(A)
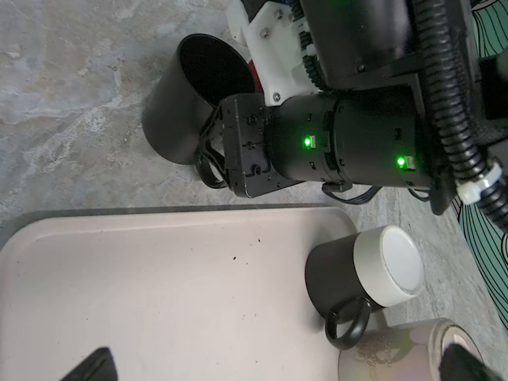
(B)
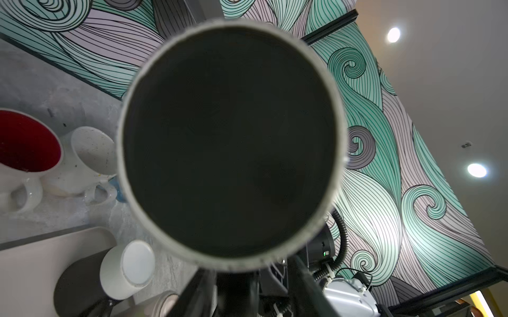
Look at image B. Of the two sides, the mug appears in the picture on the left.
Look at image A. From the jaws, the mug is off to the right as seen in the photo.
